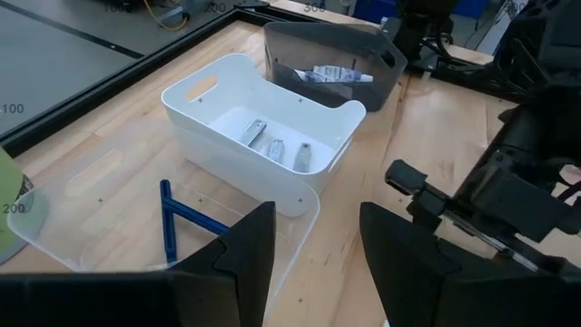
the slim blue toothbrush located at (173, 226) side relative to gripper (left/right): Left
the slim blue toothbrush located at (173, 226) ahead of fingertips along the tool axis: 14.7 cm
